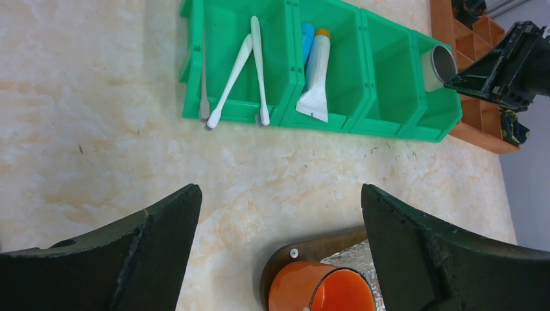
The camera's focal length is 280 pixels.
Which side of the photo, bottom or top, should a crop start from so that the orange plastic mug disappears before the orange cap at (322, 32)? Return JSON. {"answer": "bottom"}
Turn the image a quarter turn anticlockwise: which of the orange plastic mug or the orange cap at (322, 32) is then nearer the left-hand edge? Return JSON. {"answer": "the orange cap"}
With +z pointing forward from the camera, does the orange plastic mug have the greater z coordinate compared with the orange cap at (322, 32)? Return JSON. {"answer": "no"}
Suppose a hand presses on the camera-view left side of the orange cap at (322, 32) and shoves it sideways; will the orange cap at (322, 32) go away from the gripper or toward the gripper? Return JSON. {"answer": "away from the gripper"}
